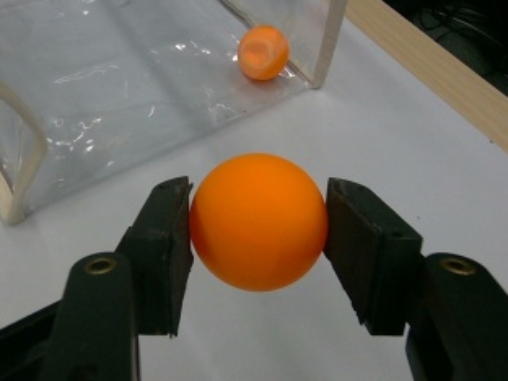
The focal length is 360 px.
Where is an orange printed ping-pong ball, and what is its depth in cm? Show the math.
Pixel: (264, 48)
Edges: (262, 26), (262, 78)
Size in pixels = 78 − 26 = 52 px
Physical size ≈ 3.7 cm
Depth = focal length × physical size / size in pixels = 360 × 3.7 / 52 = 25.6 cm
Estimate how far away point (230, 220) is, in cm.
7.7
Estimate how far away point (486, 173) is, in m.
0.26
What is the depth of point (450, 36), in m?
1.40
